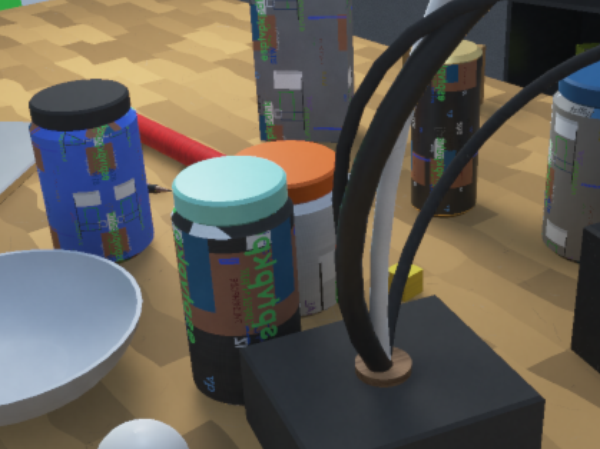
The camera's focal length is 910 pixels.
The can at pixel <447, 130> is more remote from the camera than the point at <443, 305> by 17 cm.
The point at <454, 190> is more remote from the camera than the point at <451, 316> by 21 cm.
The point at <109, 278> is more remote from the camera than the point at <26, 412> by 12 cm.
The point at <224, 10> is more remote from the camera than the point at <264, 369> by 87 cm.
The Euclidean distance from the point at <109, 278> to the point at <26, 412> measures 14 cm.
